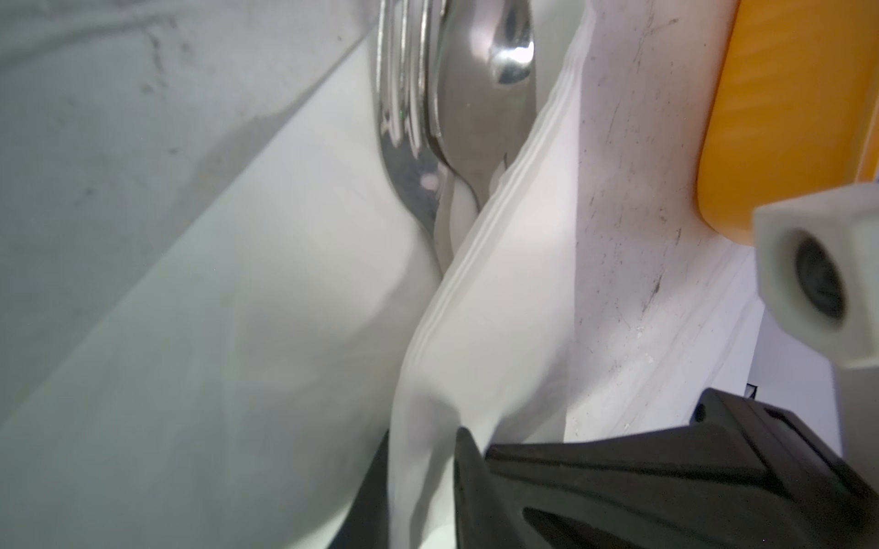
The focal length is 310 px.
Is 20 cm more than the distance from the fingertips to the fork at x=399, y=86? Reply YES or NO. YES.
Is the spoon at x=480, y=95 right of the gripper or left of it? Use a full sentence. To reach the spoon at x=480, y=95, the hand has to go right.
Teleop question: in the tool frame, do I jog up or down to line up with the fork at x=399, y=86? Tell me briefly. Shift up.
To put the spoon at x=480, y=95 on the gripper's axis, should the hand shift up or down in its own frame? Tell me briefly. Go up.
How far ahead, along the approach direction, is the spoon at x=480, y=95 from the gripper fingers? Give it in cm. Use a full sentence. The approach-axis offset between the TCP and the spoon at x=480, y=95 is 3.7 cm.
